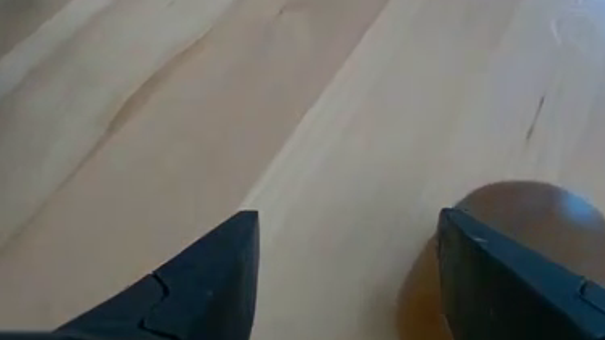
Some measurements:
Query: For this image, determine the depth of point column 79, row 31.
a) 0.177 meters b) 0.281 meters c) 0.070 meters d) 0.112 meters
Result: a
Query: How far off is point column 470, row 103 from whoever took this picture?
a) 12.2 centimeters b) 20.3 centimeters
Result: b
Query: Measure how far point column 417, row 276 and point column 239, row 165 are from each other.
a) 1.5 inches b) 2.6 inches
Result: b
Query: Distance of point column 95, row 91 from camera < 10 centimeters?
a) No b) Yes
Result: a
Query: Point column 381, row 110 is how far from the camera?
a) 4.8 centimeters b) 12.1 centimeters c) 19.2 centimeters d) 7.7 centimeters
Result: c
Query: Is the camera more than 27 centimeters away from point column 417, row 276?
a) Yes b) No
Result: b
